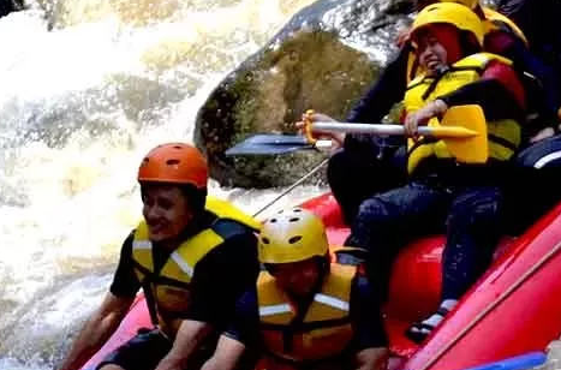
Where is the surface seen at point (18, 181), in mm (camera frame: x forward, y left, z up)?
(17309, 1715, 20)

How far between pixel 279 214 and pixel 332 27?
24.5 feet

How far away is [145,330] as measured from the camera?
9.03 m

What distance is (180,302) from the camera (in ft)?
27.7

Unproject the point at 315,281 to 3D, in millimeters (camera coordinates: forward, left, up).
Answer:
(7908, -104, -290)

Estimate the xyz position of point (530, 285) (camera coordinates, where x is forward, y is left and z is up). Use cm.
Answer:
(866, -82, -33)

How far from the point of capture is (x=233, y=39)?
1918cm

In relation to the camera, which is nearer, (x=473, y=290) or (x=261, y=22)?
(x=473, y=290)

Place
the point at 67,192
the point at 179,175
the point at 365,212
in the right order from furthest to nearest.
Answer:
the point at 67,192 > the point at 365,212 > the point at 179,175

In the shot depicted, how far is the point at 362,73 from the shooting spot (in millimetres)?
14831

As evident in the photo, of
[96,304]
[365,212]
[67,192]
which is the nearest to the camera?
[365,212]

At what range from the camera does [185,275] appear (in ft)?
27.1

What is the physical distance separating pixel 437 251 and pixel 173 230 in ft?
4.84

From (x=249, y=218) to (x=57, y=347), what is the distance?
404cm

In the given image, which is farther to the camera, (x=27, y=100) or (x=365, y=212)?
(x=27, y=100)

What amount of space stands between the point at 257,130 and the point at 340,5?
1076 millimetres

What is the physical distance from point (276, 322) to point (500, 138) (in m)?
1.74

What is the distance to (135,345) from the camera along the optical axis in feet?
28.3

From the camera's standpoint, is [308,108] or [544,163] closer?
[544,163]

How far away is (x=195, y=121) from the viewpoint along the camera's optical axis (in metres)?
16.2

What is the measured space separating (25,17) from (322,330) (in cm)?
1374

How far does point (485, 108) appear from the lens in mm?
9271

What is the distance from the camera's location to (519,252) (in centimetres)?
892
